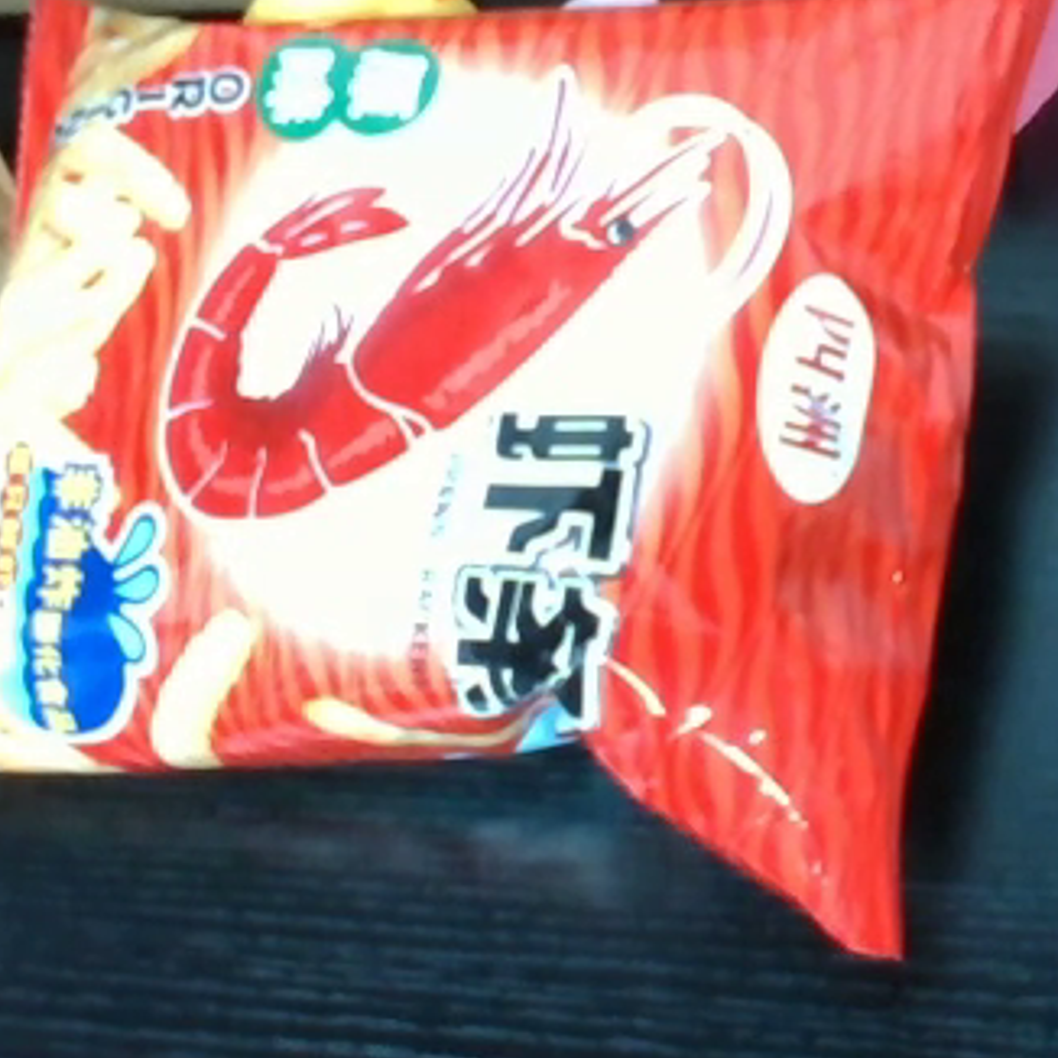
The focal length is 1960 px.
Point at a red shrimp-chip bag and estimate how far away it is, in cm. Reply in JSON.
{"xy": [465, 381], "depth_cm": 31.0}
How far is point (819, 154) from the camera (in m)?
0.307
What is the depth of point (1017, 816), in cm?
33.2
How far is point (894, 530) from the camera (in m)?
0.307
